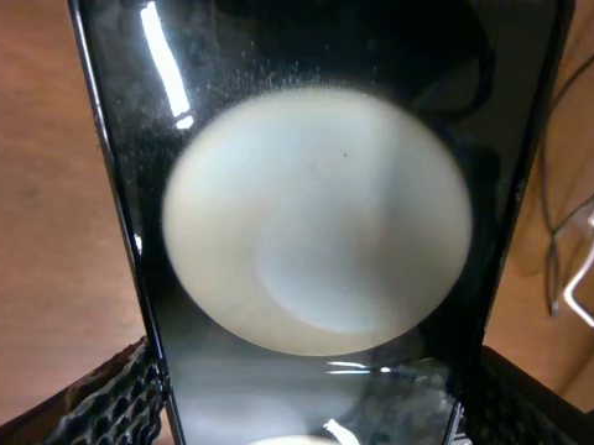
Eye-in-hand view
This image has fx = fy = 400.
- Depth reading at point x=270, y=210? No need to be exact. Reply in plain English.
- Roughly 8cm.
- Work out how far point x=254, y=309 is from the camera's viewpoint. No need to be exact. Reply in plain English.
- About 9cm.
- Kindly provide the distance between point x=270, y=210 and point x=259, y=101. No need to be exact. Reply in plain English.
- 2cm or so.
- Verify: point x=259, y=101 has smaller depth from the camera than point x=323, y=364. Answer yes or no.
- Yes
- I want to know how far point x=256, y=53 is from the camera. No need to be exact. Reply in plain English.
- The camera is 7cm from point x=256, y=53.
